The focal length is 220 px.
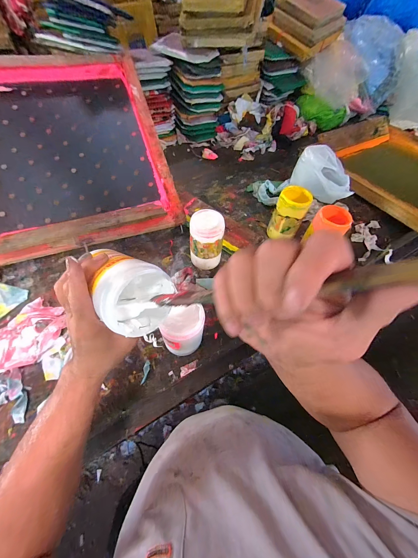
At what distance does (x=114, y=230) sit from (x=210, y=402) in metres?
1.184

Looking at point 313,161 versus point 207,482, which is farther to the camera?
point 313,161

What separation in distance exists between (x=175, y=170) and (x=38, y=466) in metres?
1.034

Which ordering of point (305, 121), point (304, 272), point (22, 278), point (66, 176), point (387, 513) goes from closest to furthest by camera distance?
1. point (304, 272)
2. point (387, 513)
3. point (22, 278)
4. point (66, 176)
5. point (305, 121)

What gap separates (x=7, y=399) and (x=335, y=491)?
2.025ft

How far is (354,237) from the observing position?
2.658ft

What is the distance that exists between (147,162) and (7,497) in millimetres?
872

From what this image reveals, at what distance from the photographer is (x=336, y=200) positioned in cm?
86.5

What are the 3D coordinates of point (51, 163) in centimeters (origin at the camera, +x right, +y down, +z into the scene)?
(-52.5, -38.6, 74.1)

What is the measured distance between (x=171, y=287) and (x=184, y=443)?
0.907 ft

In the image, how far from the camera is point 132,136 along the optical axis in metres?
0.818

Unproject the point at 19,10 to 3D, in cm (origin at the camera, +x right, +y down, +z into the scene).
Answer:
(-113.4, -160.5, 132.8)

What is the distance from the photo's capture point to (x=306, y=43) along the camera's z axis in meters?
1.083

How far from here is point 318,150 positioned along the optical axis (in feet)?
2.650

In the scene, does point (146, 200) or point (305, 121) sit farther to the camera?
point (305, 121)

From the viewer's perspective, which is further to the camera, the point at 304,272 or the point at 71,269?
the point at 71,269

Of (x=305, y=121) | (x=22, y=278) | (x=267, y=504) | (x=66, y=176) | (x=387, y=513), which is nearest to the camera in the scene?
(x=387, y=513)

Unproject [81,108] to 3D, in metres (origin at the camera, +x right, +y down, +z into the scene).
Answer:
(-0.460, -0.616, 0.800)

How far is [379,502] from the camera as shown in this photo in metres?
0.224

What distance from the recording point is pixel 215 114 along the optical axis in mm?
1156

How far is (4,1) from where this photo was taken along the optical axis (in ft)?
4.325

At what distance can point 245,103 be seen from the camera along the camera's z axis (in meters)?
1.143

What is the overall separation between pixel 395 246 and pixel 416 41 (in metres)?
1.259
